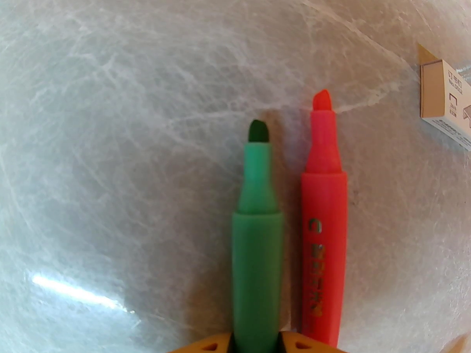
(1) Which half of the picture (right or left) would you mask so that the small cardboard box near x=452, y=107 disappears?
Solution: right
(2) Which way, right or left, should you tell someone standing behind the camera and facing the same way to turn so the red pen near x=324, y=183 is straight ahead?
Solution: right
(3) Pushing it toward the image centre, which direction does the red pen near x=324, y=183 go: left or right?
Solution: left
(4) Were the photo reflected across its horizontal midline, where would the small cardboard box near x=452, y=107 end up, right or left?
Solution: right
